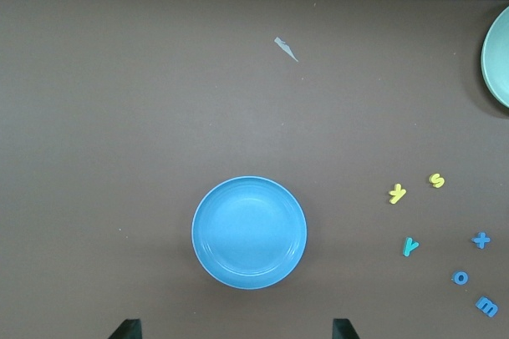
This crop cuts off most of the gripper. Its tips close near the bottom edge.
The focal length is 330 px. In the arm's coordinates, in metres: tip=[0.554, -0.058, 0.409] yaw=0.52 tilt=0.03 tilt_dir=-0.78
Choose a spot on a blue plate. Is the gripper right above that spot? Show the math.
Blue plate: pixel (249, 221)
Spot straight below the gripper: (250, 212)
Offset right in the picture ≈ -0.003 m
Offset up in the picture ≈ -0.017 m
Picture right, in the arm's axes = (cos(yaw), sin(yaw)) = (cos(0.52), sin(0.52)) = (0.868, 0.497)
Picture up, in the arm's axes = (-sin(yaw), cos(yaw)) = (-0.497, 0.868)
Move = offset right * picture right + offset up * picture up = -0.003 * (0.868, 0.497) + (-0.017) * (-0.497, 0.868) = (0.006, -0.016) m
Target = tip + move = (0.554, -0.058) + (0.006, -0.016) = (0.560, -0.074) m
Length of the move = sqrt(0.006^2 + (-0.016)^2) = 0.017 m
Lined up (within 0.02 m)? 0.017 < 0.02, so yes
